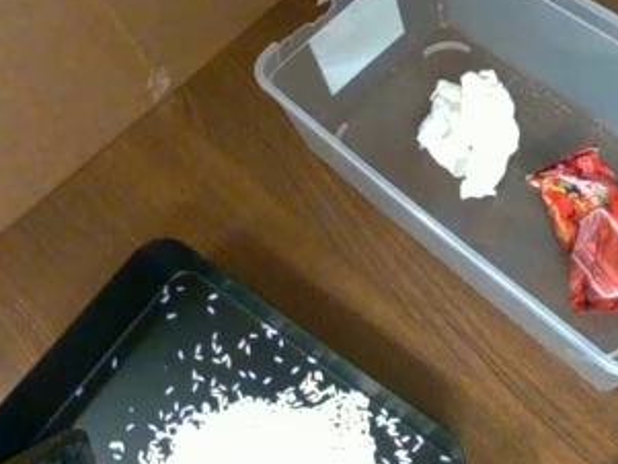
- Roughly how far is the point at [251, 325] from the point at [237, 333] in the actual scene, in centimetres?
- 1.1cm
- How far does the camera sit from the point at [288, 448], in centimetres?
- 43.6cm
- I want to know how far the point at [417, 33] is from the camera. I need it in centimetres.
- 54.2cm
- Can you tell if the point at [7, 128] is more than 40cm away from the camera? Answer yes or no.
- Yes
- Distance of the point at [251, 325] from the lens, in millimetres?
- 479mm
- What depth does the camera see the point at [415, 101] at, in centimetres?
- 52.7cm
